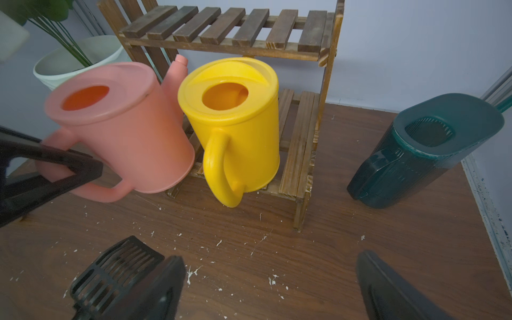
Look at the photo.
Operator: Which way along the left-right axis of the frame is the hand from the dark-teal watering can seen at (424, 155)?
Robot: left
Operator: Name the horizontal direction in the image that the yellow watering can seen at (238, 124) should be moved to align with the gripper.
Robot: right
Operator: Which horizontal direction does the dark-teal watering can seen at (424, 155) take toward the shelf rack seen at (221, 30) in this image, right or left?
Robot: left
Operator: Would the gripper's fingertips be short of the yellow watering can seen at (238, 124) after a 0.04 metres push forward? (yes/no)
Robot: yes
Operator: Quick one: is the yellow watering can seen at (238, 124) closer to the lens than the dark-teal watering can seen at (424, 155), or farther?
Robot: closer
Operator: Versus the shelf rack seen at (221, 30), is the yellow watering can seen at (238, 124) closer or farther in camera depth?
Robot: closer
